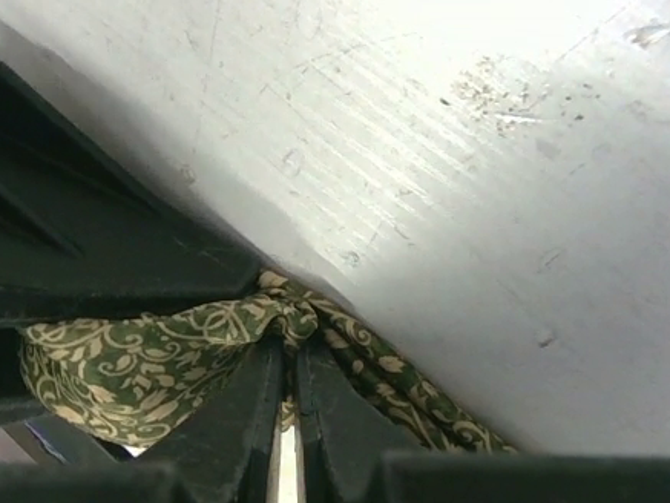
fingertip-to-fabric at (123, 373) distance - 37 mm.
